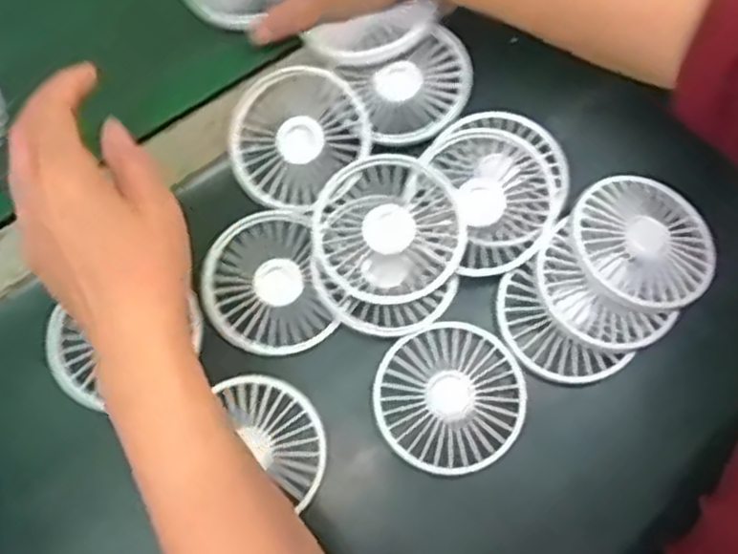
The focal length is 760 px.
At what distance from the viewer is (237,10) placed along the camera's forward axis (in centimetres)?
51.9

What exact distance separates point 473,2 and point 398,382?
9.18 inches

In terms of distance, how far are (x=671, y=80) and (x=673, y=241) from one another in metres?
0.095

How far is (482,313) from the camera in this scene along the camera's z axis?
469 mm

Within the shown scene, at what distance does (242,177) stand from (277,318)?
9.4cm

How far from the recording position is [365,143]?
47.2 cm

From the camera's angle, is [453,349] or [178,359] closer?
[178,359]

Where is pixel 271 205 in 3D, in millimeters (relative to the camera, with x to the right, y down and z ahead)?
(-61, -45, 483)

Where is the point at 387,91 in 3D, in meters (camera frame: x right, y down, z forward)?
(0.012, -0.120, 0.494)

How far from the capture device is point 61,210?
0.355 metres

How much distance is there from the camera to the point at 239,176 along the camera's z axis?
1.584 ft

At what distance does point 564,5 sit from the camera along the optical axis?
43.9 cm

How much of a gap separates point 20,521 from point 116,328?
177 millimetres

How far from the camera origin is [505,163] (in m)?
0.479

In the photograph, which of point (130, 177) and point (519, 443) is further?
point (519, 443)

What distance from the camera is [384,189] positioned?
46.7cm

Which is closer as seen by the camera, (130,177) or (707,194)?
(130,177)

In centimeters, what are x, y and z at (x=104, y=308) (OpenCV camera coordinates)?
(-12.2, 1.5, 35.2)

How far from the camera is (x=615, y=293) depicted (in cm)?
44.3

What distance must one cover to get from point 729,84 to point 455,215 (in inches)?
6.40

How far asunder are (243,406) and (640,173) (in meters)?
0.284
